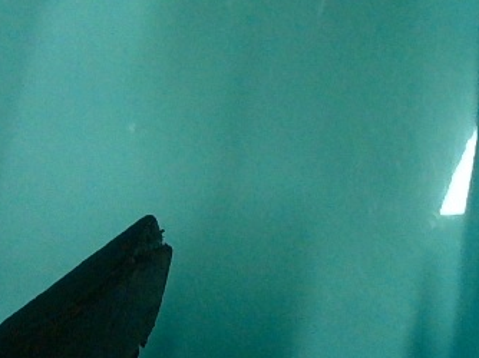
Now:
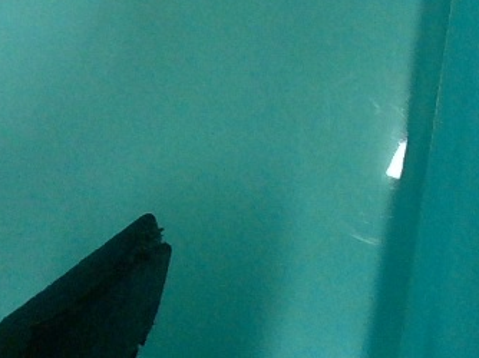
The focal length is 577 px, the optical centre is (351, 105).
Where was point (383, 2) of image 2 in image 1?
[440, 125]
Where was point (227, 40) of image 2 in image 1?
[311, 166]
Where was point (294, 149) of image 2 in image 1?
[373, 258]
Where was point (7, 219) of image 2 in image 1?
hidden
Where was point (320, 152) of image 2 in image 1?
[395, 259]
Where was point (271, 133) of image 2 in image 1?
[353, 245]
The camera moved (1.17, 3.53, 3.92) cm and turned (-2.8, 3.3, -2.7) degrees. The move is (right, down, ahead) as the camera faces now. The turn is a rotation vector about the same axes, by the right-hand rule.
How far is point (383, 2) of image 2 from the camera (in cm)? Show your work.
In image 1: (440, 125)
Lens distortion: small
Without the rotation = (440, 125) rotated by (2.8, -3.3, 2.7) degrees = (406, 100)
Shift in y = 100 - 2 = 98 px
Pixels from centre = 100 - 105 = -5 px
Depth = (focal length * move down - pixels from centre * move ahead) / shift = (577 * 3.53 - (-5) * 3.92) / 98 = (2036.81 - (-19.6)) / 98 = 2056.41 / 98 = 21.0 cm
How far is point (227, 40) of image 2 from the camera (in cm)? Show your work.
In image 1: (311, 166)
Lens distortion: small
Without the rotation = (311, 166) rotated by (2.8, -3.3, 2.7) degrees = (275, 135)
Shift in y = 135 - 40 = 95 px
Pixels from centre = 135 - 105 = 30 px
Depth = (focal length * move down - pixels from centre * move ahead) / shift = (577 * 3.53 - 30 * 3.92) / 95 = (2036.81 - 117.6) / 95 = 1919.21 / 95 = 20.2 cm
